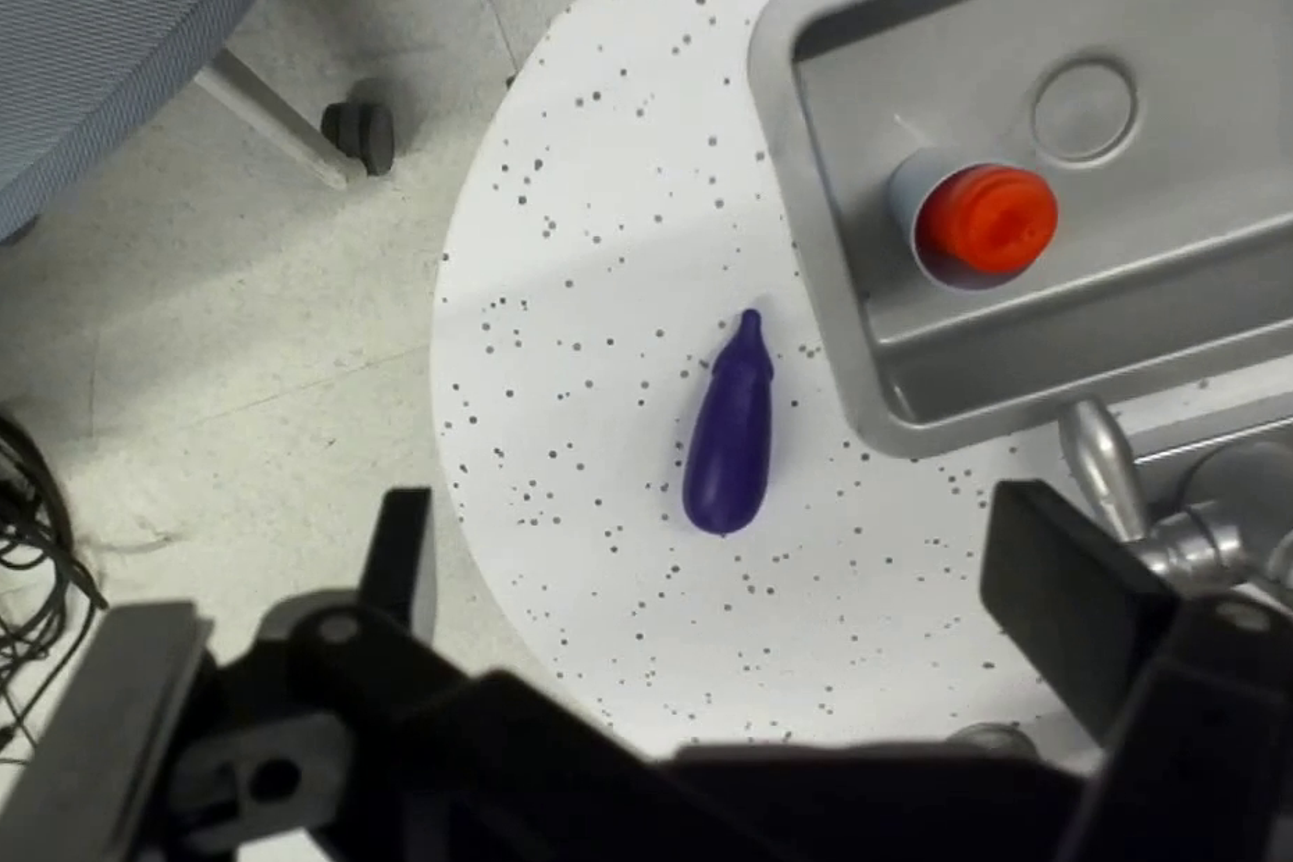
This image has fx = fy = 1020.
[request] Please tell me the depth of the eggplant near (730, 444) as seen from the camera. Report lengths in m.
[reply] Roughly 0.378 m.
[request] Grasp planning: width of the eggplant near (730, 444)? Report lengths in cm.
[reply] Roughly 2.8 cm.
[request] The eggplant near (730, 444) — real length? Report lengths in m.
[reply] Roughly 0.080 m.
